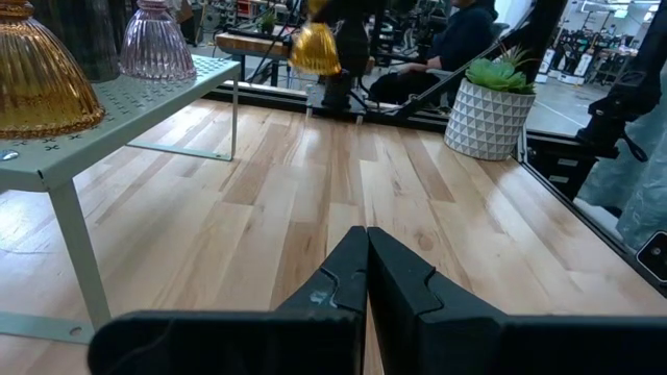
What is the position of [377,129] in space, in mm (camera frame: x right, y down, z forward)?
(91, -131, 735)

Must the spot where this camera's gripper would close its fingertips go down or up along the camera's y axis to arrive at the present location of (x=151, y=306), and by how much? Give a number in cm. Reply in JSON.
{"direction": "down", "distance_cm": 7.4}

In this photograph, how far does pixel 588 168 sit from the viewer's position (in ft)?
2.694

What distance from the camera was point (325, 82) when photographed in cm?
73.2

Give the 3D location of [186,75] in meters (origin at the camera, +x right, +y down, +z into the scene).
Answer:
(-0.150, -0.114, 0.335)

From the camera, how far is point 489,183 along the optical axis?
0.575m

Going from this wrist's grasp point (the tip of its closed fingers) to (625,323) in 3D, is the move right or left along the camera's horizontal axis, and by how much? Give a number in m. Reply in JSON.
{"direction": "right", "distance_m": 0.020}

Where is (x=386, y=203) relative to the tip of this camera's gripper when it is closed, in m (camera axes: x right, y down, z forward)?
(0.058, 0.000, 0.352)

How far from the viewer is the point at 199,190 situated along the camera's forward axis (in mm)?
422

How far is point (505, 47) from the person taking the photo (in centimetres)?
70.0

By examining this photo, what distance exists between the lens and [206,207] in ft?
1.292

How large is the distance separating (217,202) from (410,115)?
53.0cm

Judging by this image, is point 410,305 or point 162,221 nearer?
point 410,305

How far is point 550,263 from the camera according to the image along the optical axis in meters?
0.400

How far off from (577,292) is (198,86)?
1.469ft

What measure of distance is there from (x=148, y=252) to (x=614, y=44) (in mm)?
4386

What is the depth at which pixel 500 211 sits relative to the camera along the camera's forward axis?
491 mm

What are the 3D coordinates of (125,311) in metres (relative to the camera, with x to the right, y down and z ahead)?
(-0.164, 0.095, 0.260)

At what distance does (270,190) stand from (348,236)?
0.361 metres

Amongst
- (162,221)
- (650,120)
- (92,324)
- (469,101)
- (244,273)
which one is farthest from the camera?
(650,120)

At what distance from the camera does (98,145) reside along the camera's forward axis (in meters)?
0.203

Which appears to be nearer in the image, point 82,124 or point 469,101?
point 82,124

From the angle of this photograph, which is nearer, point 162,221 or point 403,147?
point 162,221

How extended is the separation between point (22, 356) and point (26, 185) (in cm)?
13.3

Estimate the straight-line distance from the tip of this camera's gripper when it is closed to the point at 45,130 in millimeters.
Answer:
205

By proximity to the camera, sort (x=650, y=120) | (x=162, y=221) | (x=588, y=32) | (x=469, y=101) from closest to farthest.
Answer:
(x=162, y=221), (x=469, y=101), (x=650, y=120), (x=588, y=32)
